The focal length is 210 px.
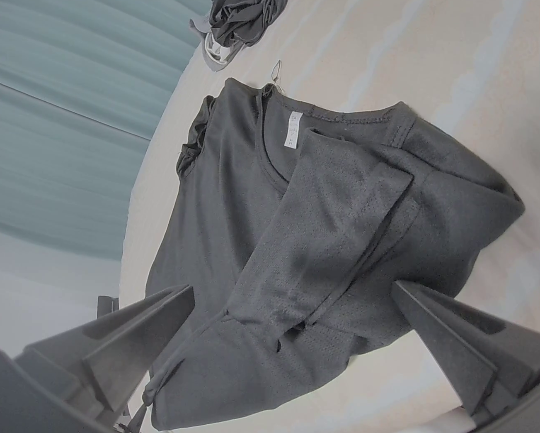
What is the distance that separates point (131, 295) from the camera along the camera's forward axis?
0.69 metres

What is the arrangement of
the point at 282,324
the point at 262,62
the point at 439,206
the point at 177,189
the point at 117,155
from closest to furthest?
the point at 439,206 → the point at 282,324 → the point at 262,62 → the point at 177,189 → the point at 117,155

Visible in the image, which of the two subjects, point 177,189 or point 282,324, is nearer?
point 282,324

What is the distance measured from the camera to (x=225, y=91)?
0.26m

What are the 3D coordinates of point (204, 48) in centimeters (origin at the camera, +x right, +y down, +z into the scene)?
(-15.1, -35.8, 37.2)

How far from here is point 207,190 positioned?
11.38 inches

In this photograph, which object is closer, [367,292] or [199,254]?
[367,292]

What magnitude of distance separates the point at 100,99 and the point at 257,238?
70.14 inches

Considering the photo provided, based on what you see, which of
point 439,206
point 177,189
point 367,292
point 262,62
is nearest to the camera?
point 439,206

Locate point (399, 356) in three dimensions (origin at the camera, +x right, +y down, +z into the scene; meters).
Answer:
(0.065, 0.076, 0.092)

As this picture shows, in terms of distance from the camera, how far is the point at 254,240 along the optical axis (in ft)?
0.65

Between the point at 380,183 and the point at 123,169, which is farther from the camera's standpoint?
the point at 123,169

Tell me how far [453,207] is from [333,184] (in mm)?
63

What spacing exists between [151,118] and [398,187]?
1.81 metres

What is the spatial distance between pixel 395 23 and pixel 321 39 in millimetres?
88

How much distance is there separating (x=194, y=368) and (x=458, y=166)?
1.070 feet

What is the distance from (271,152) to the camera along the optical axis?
204mm

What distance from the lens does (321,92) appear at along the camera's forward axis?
164mm

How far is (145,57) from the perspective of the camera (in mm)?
1108

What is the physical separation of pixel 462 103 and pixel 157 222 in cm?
60.1

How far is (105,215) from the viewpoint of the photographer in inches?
74.19

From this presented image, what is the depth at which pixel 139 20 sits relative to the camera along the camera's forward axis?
91.0 cm

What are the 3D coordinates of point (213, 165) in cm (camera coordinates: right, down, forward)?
(-8.0, -7.0, 29.2)
